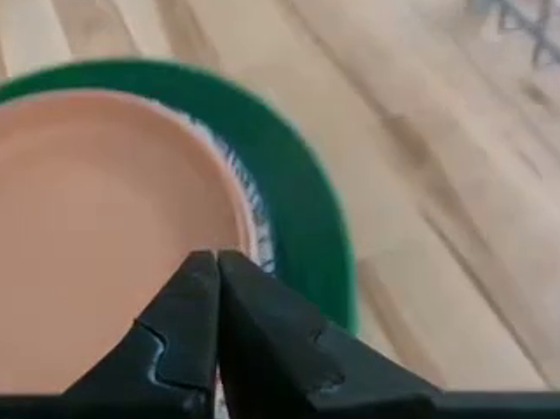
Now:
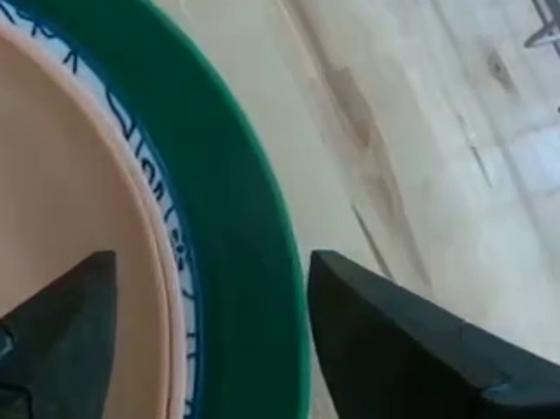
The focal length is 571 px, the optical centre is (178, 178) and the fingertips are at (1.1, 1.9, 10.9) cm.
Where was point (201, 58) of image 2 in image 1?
[284, 121]
